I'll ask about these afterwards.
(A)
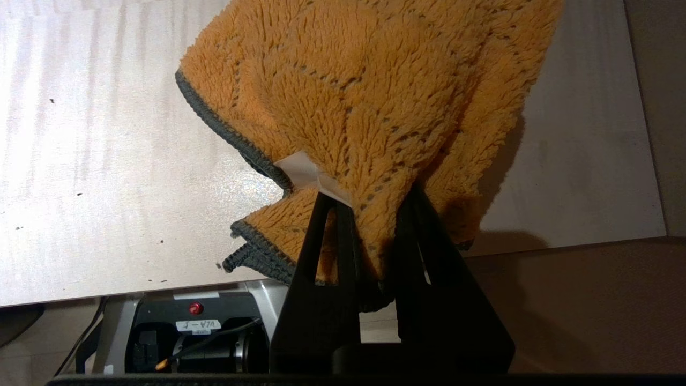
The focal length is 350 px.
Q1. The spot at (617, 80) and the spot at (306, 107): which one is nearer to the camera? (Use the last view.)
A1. The spot at (306, 107).

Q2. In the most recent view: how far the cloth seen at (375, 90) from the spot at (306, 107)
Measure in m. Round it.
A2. About 0.02 m.

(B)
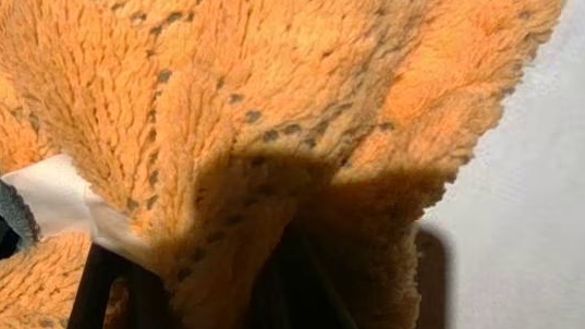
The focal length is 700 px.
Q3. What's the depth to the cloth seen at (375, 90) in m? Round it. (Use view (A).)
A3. About 0.11 m.

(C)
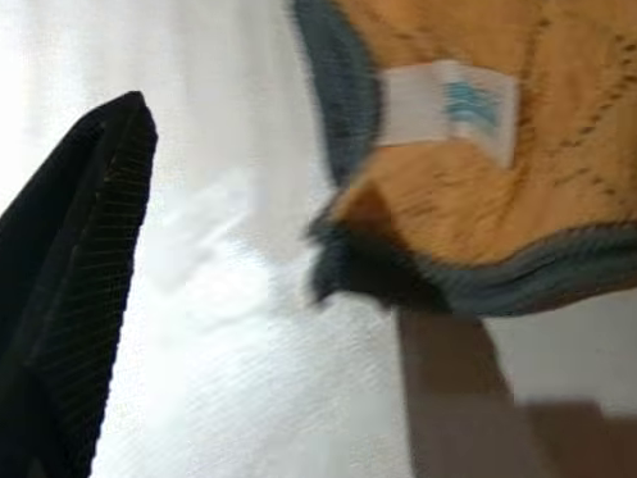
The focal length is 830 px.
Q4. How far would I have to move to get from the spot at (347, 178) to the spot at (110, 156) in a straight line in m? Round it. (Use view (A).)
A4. About 0.22 m.

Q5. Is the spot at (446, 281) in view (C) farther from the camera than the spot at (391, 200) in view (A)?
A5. Yes.

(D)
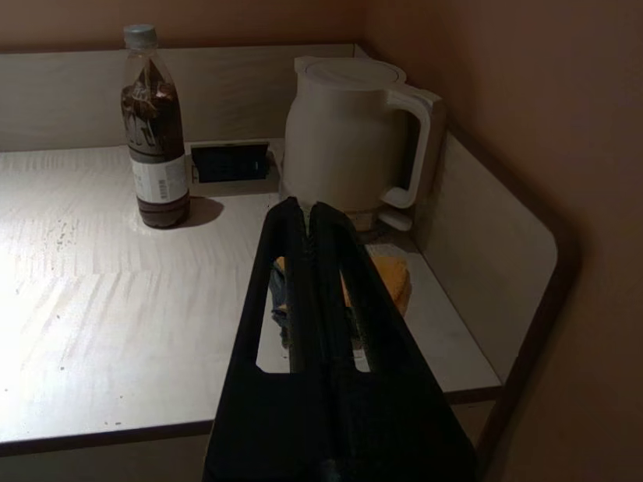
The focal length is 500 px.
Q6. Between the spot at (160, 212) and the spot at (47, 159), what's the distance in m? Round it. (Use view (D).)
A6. About 0.29 m.

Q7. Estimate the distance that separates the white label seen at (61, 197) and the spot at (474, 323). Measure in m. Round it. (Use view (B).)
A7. About 0.11 m.

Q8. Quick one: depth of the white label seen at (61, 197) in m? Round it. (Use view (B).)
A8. About 0.11 m.

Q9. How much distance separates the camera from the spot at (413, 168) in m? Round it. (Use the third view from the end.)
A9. About 0.12 m.

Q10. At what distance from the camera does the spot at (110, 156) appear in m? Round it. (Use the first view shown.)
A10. About 0.25 m.

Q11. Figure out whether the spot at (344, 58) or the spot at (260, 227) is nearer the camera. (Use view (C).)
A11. The spot at (344, 58).

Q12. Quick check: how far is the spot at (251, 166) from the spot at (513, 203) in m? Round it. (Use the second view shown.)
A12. About 0.10 m.

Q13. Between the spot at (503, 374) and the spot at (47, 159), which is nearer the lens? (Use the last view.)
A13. The spot at (503, 374).

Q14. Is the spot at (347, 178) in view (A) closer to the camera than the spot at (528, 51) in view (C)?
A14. Yes.

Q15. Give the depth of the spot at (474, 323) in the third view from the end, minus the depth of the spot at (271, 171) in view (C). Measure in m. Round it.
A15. -0.05 m.

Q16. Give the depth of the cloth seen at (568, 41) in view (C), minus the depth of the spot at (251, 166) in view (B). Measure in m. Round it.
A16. 0.07 m.

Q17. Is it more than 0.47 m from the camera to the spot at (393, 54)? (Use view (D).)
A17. Yes.

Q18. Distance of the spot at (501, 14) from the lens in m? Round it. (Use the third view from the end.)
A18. About 0.12 m.

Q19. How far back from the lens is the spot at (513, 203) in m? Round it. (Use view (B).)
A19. About 0.18 m.

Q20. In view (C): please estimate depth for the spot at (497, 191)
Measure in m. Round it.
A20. About 0.19 m.

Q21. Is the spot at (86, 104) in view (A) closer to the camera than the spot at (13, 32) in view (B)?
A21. No.

